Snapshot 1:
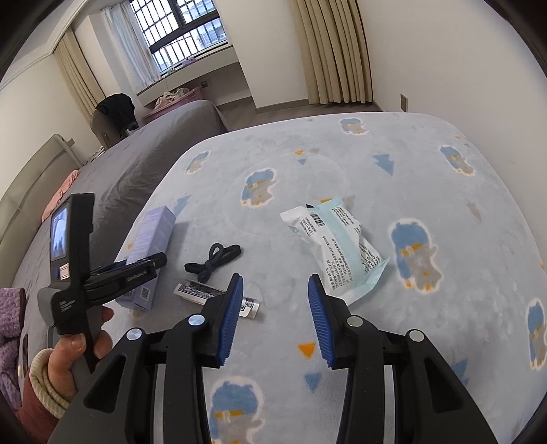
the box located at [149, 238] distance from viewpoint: 245 mm
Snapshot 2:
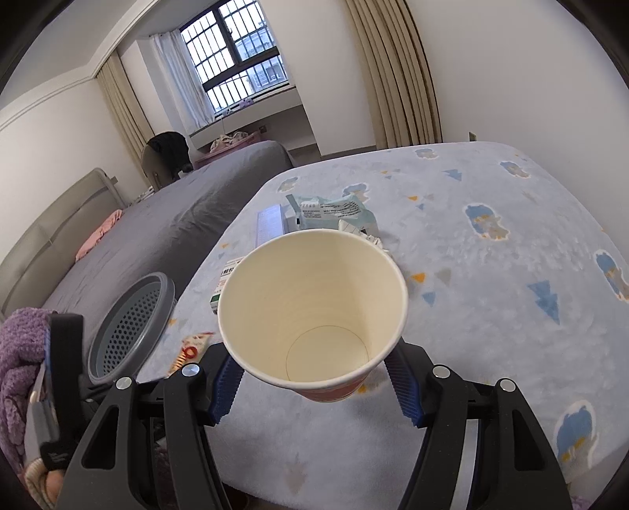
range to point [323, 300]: 127 mm
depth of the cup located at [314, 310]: 130 mm
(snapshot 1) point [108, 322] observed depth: 227 mm
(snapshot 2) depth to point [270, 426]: 170 mm
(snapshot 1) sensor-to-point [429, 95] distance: 508 mm
